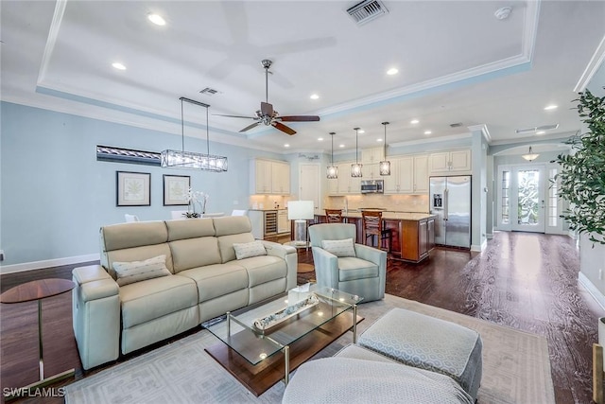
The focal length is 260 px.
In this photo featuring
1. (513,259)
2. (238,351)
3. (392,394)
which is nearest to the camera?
(392,394)

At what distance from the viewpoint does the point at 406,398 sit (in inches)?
38.2

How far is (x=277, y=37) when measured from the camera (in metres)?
2.83

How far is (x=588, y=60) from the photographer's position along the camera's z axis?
2.93m

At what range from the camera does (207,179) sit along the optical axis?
6.73m

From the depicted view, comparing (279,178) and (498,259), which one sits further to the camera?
(279,178)

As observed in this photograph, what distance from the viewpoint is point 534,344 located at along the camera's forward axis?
2.32 m

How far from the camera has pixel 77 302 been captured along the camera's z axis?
216cm

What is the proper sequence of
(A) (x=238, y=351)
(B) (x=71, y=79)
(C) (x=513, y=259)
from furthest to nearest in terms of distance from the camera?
(C) (x=513, y=259) > (B) (x=71, y=79) > (A) (x=238, y=351)

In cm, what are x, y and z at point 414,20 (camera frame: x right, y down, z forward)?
(110, -178, 255)

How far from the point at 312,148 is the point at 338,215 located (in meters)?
3.38

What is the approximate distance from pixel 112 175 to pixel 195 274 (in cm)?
388

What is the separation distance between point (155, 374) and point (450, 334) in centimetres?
214

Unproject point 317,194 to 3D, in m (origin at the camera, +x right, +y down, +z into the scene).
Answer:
(0.49, -0.25, 8.65)

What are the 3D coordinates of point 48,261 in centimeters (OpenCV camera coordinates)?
(-446, 105, 456)

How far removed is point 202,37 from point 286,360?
3.21m

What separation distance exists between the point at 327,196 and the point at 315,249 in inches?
225

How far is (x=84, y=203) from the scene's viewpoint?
491 cm

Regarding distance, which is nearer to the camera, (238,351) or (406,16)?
(238,351)

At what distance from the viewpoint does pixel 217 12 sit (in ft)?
8.12

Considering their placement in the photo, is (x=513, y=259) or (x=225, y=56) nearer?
(x=225, y=56)

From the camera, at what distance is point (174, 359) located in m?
2.15

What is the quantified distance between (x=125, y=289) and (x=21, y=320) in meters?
1.53
